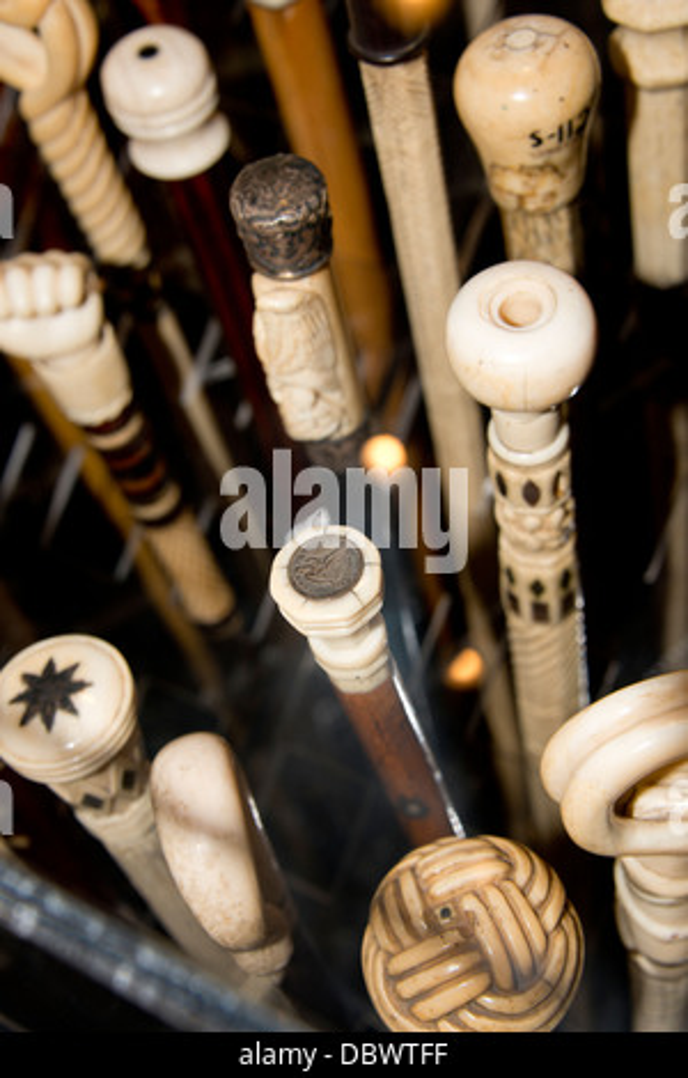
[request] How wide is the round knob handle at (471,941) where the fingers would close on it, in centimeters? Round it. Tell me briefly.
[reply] Roughly 4 cm.
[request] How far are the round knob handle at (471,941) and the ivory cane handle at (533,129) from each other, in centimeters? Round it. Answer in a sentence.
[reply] It's about 20 cm.
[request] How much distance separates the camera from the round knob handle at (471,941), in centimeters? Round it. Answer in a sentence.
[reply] Its depth is about 41 cm.
